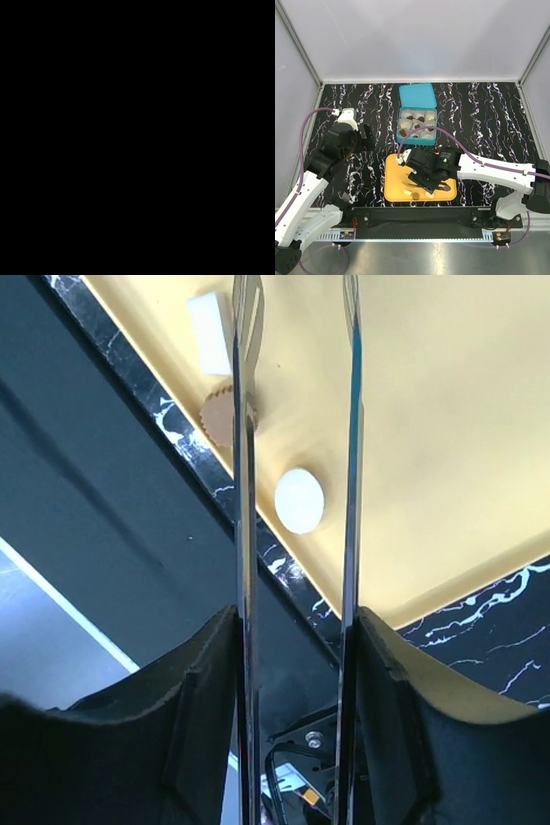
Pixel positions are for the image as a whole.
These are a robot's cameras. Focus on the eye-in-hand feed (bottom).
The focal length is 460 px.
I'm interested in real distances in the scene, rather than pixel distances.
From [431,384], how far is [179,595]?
200 mm

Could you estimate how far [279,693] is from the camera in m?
0.35

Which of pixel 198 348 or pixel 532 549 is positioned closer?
pixel 198 348

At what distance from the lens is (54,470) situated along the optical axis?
27.0 cm

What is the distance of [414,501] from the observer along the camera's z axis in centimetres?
27.1

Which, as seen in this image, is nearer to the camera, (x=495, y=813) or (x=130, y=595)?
(x=495, y=813)

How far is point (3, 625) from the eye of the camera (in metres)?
0.32

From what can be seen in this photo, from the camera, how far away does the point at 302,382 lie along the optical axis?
0.794 ft

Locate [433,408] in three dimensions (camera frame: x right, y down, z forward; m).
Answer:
(0.087, -0.077, 0.245)

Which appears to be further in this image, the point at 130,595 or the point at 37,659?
the point at 37,659

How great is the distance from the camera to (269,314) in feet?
0.74

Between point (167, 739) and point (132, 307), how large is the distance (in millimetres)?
222

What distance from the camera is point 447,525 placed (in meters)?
0.28

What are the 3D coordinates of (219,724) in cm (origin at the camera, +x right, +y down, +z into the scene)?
(-1.3, 4.1, 10.9)

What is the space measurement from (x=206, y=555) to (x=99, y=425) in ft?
0.32

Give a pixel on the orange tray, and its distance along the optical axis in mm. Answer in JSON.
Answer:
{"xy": [483, 422], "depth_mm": 247}

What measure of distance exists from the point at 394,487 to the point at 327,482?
0.132 feet

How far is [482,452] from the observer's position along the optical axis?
255mm
